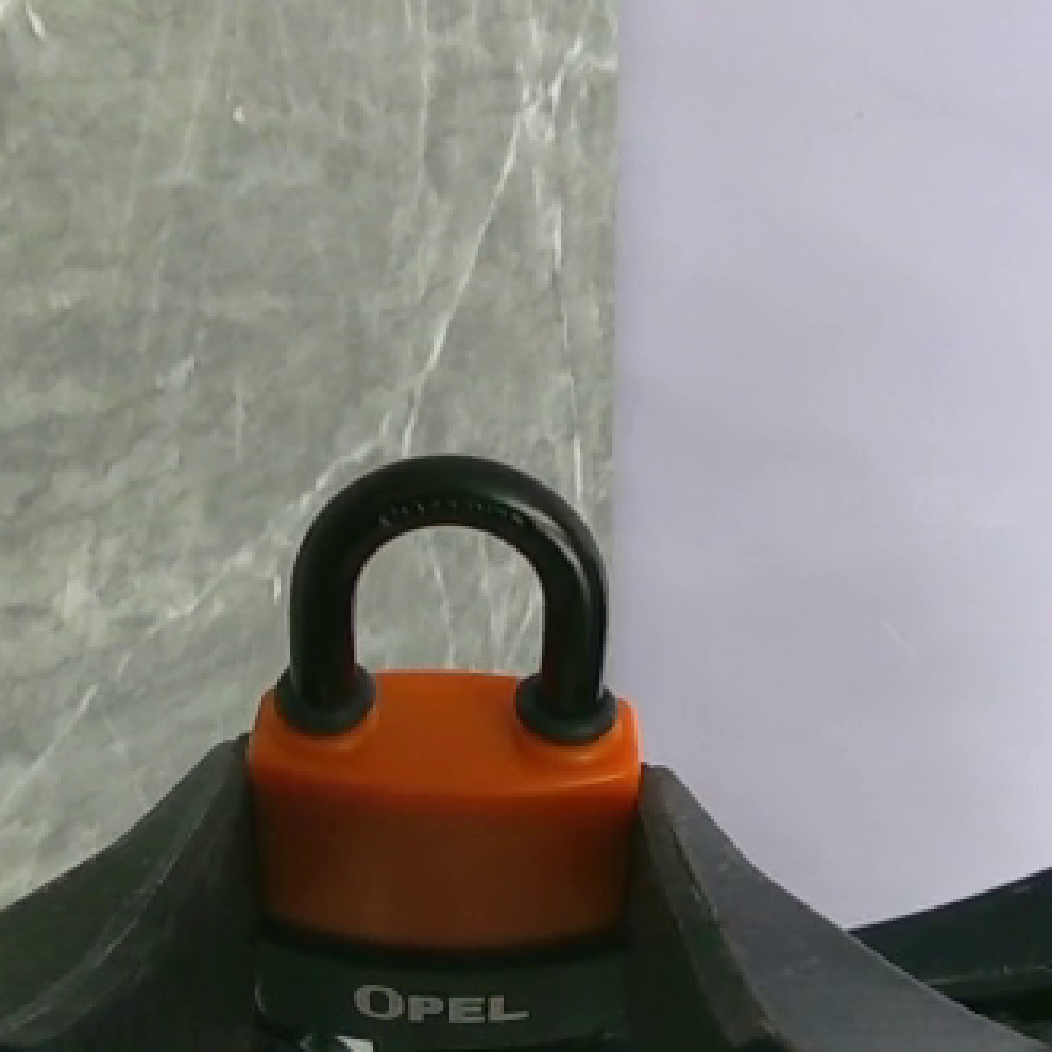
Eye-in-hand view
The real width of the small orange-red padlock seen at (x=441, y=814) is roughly 4.1 cm.
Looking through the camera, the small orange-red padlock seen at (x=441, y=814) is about 12.9 cm away.
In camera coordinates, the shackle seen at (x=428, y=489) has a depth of 12.3 cm.
